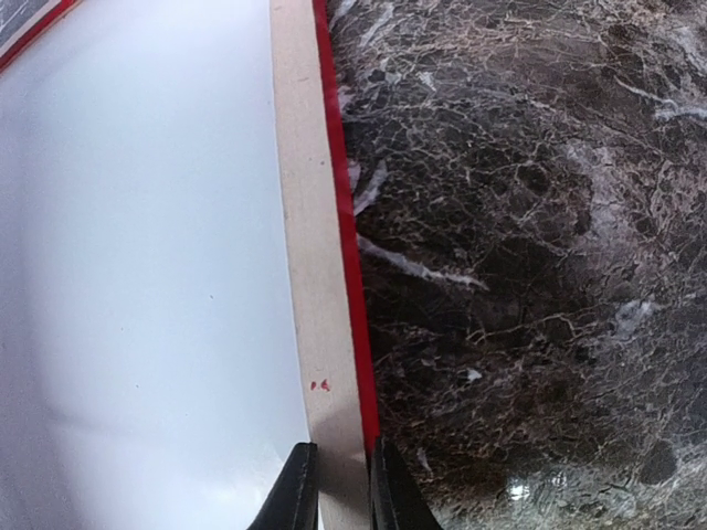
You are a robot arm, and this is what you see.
<question>How far back from the lens is the point at [412, 495]?</question>
<answer>65mm or so.</answer>
<question>Determine whether the point at [491, 390] is positioned at a distance of less than 200mm from the camera.</question>
<answer>yes</answer>
<question>Which object lies further away from the lens, the point at [194, 73] or the point at [640, 124]?</question>
<answer>The point at [194, 73] lies farther out.</answer>
<question>what depth is the point at [194, 30] at</question>
<answer>Its depth is about 139mm.</answer>
<question>So how far away from us is the point at [66, 114] in this picture?</question>
<answer>160mm from the camera.</answer>
<question>How far does the point at [541, 317] lie from the point of view of this shot?</question>
<answer>I'd estimate 101mm.</answer>
